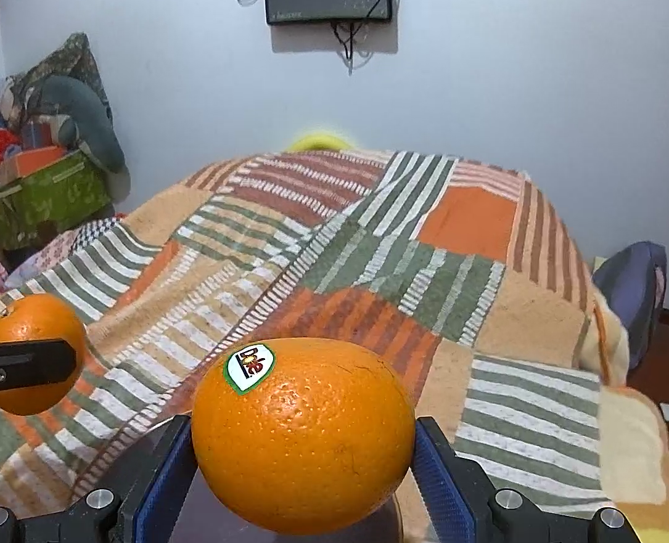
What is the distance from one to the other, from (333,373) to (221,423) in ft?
0.099

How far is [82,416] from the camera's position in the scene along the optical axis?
0.246 metres

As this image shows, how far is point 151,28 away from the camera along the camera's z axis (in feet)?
3.670

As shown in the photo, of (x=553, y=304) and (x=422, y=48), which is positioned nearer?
(x=553, y=304)

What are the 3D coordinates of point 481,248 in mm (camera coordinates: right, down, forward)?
(180, -32, 446)

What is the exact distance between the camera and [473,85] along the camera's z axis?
107.1 cm

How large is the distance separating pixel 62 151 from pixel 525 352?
165.8cm

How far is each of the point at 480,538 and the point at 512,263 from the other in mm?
414

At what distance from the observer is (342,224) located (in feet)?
1.510

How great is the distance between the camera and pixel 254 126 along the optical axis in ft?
4.240

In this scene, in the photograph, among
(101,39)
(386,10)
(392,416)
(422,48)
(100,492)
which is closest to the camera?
(100,492)

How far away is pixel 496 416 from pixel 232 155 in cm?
133.7

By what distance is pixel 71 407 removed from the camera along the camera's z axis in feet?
0.855

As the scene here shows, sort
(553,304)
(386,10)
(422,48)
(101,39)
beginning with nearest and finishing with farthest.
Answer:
1. (553,304)
2. (386,10)
3. (422,48)
4. (101,39)

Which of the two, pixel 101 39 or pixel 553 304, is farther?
pixel 101 39

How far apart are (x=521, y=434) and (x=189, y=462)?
0.238 meters

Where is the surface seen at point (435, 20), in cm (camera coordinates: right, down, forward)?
(32.9, -80.3, 98.7)

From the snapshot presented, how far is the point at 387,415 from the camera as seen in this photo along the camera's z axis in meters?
0.090

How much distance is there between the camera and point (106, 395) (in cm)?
25.9

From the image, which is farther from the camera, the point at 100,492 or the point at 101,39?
the point at 101,39

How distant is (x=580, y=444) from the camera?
0.228 m

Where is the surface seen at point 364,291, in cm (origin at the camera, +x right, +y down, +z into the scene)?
(2.8, 1.9, 36.1)

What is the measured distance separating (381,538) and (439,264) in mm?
303
